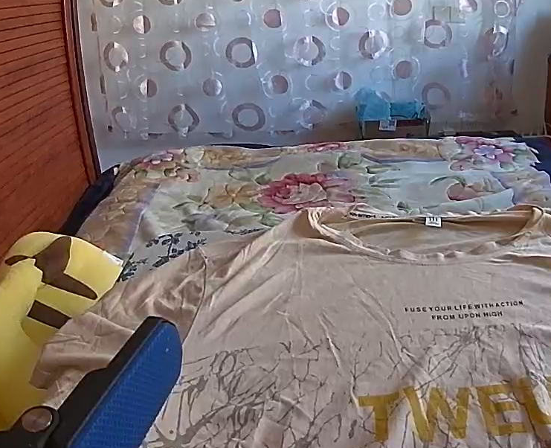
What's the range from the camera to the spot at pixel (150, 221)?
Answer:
109.5 cm
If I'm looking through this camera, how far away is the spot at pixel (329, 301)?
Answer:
39.3 cm
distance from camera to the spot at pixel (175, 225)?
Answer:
108.7 cm
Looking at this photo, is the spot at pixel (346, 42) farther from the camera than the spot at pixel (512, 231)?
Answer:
yes
